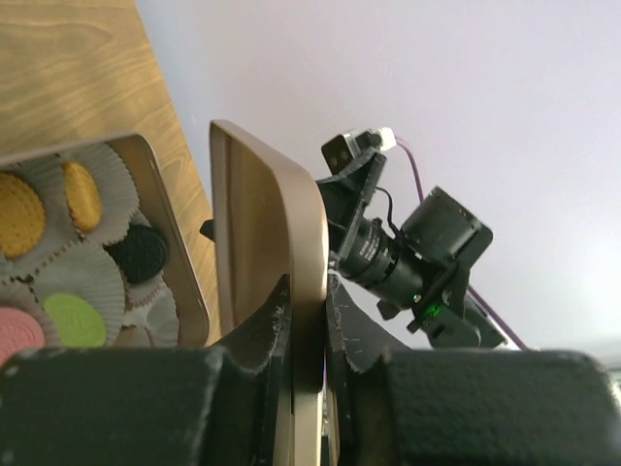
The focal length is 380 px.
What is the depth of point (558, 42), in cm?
49.2
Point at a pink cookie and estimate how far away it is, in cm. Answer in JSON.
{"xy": [20, 330], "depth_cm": 19.6}
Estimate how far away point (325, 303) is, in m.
0.109
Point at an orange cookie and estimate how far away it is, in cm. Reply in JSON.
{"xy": [22, 214], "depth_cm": 21.5}
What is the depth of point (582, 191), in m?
0.600
